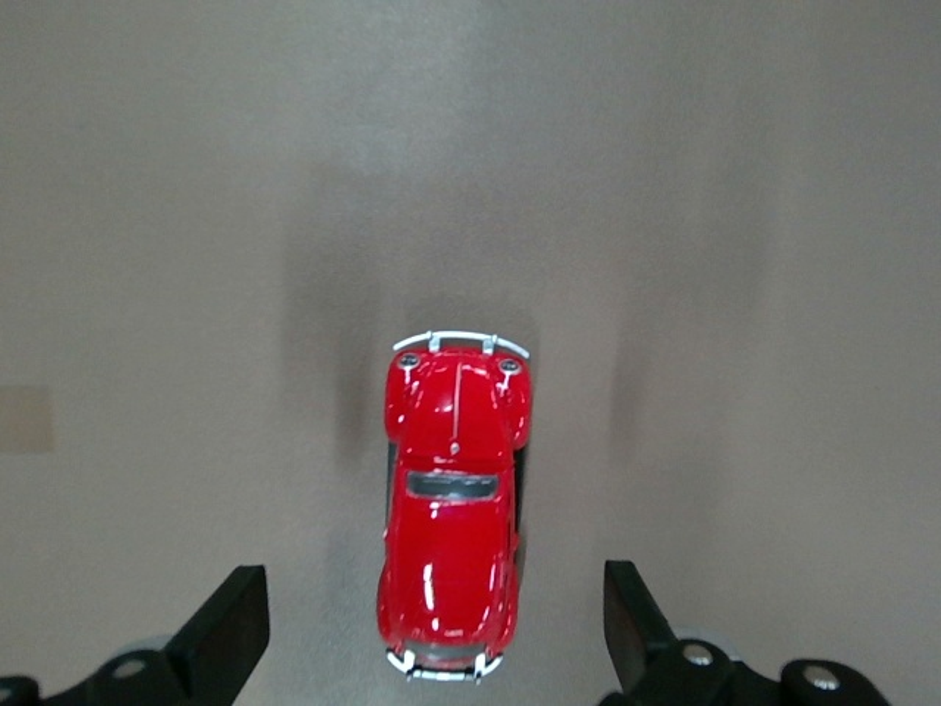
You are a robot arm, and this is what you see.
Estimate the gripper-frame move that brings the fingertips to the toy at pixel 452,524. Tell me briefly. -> 0.4 cm to the right, 1.9 cm up and 1.0 cm back to get there.
